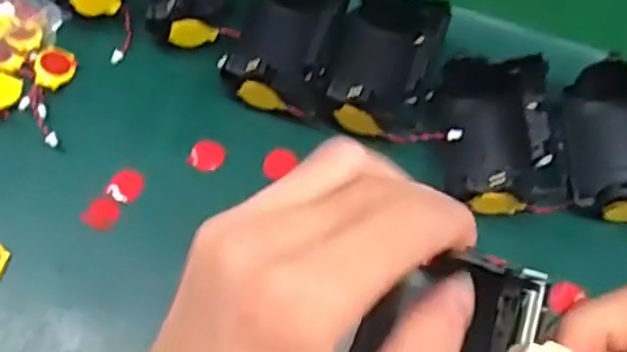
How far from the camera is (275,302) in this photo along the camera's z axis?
0.611 ft

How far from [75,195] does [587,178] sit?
0.801 feet

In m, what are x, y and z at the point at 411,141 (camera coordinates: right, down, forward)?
(0.047, -0.017, 0.366)

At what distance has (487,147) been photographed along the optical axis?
360 mm

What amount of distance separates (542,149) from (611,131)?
0.045 m

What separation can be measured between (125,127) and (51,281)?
0.275 ft

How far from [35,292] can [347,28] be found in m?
0.199

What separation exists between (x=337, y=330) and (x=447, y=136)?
18.6 centimetres

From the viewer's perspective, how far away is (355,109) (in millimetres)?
355

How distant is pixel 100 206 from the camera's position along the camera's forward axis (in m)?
0.350

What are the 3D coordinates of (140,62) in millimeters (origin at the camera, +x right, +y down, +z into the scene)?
(-91, -60, 384)

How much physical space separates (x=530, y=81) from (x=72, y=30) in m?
0.234

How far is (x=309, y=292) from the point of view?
189 millimetres

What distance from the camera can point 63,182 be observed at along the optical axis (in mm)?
353

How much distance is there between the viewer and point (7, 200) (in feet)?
1.147

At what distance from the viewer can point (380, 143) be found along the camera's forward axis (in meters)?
0.366

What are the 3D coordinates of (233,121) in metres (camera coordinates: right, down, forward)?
(-0.040, -0.028, 0.370)

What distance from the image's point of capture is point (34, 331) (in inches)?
12.71
